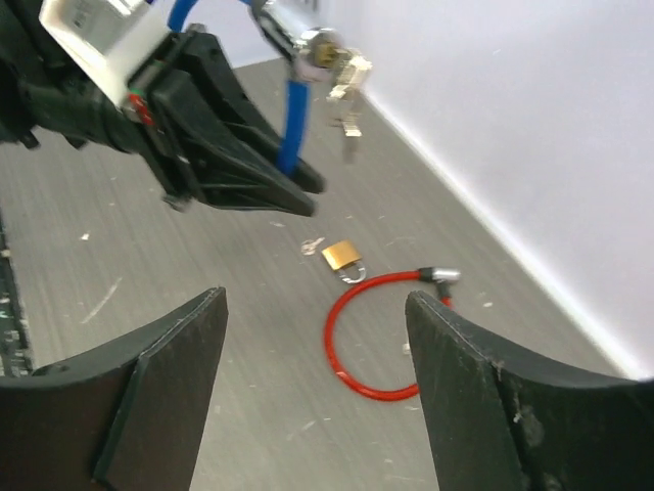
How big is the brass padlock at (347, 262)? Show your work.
Real size ≈ 7.1 cm
Endpoints: (333, 244), (361, 281)
Size in the image = sqrt((361 - 333)^2 + (281 - 244)^2) = 46 px
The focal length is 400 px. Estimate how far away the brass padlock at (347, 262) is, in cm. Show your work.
Distance = focal length * real size / size in the image = 400 * 7.1 / 46 = 61.7 cm
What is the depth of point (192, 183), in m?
0.266
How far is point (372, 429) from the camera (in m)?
0.502
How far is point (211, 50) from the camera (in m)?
0.233
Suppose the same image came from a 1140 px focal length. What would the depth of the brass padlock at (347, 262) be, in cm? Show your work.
Distance = focal length * real size / size in the image = 1140 * 7.1 / 46 = 176.0 cm
